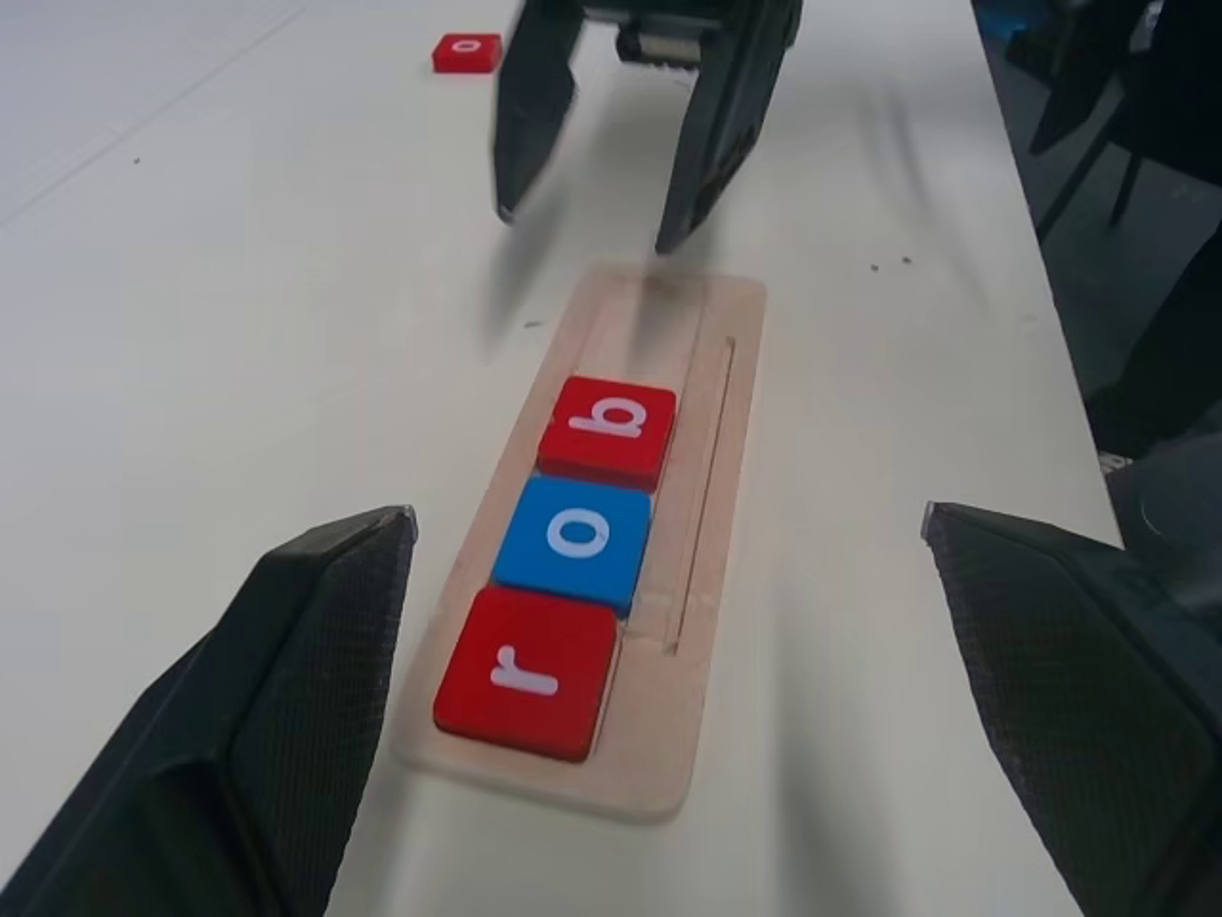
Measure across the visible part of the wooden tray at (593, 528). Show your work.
Physical size ≈ 6.2 cm
Opposite edges: (482, 503), (726, 558)
Size in the image = √((726 − 482)² + (558 − 503)²) = 250 px
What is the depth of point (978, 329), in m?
0.247
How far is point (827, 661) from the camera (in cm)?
16.8
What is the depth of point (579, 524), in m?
0.176
